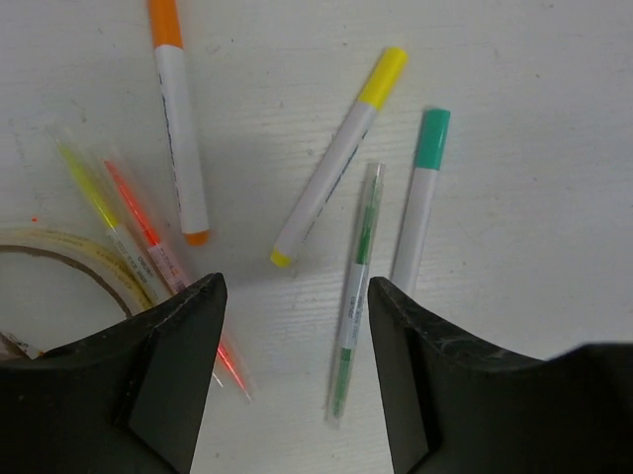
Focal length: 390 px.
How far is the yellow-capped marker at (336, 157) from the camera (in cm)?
19.4
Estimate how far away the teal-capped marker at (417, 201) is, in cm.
18.7
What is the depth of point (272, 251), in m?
0.206
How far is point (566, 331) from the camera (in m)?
0.241
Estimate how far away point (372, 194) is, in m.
0.202
